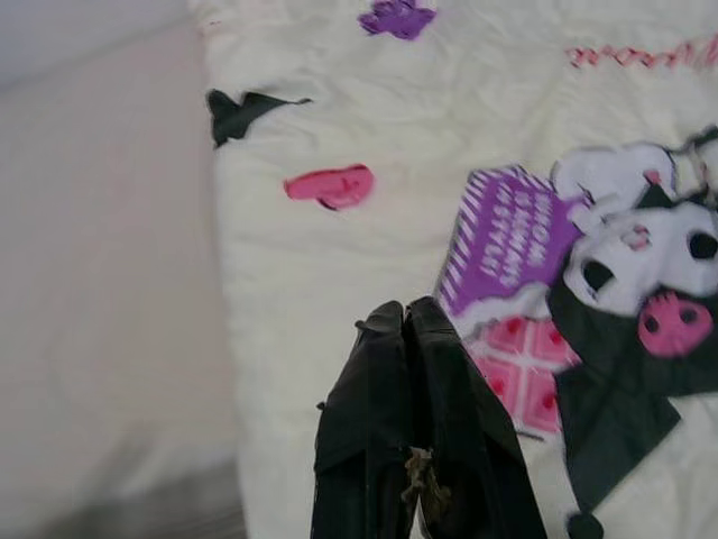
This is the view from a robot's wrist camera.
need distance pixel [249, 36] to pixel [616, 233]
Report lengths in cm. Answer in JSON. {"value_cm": 49}
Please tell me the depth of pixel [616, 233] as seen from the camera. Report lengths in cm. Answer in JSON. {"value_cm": 28}
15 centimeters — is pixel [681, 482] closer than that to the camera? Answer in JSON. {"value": false}
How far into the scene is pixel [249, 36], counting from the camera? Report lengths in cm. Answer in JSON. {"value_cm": 56}
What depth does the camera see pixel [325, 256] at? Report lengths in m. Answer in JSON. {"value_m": 0.31}
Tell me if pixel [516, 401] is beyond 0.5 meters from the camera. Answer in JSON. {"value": false}
